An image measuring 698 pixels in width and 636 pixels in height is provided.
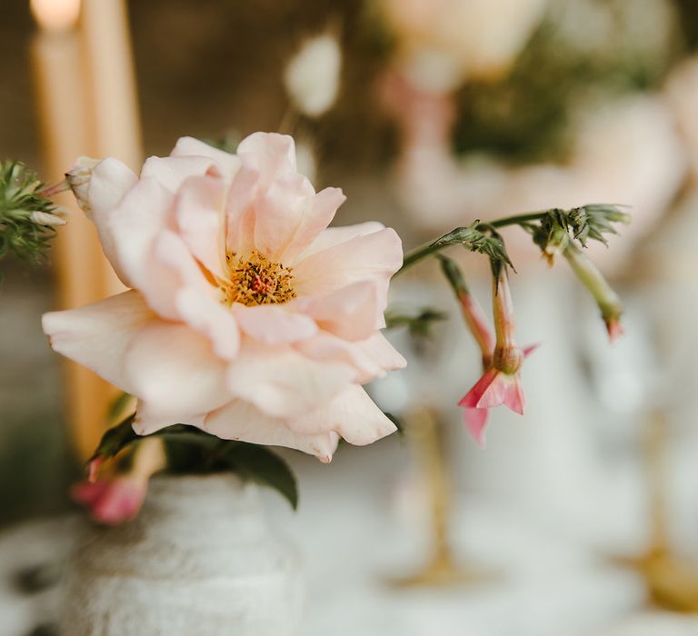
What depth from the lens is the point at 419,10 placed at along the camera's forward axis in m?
0.63

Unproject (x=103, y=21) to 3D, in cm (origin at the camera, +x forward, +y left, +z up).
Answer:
(42, 15, 18)

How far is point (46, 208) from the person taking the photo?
22cm

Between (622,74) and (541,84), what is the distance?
0.39 feet

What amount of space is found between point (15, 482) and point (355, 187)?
0.46 meters

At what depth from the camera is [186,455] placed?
290 millimetres

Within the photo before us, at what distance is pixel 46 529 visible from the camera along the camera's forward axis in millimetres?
513

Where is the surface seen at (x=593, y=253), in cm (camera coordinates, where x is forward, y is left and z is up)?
(62, -22, 6)

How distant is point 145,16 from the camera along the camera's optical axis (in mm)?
612

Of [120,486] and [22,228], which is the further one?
[120,486]

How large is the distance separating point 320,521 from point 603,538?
0.26 meters

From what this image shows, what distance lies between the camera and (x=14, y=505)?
0.52 metres

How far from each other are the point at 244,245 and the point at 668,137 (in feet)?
2.08

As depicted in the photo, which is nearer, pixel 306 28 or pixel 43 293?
pixel 43 293

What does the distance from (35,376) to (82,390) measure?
0.40ft

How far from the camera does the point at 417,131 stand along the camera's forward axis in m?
0.69

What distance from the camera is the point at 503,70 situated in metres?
0.67

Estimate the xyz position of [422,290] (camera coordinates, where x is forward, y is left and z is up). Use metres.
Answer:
(0.65, -0.07, 0.03)

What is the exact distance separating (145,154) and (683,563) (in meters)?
0.56

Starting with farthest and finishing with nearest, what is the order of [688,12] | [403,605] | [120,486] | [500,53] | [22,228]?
1. [688,12]
2. [500,53]
3. [403,605]
4. [120,486]
5. [22,228]

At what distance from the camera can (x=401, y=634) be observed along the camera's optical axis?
17.4 inches

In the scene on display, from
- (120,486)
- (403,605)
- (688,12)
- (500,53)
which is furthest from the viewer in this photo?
(688,12)
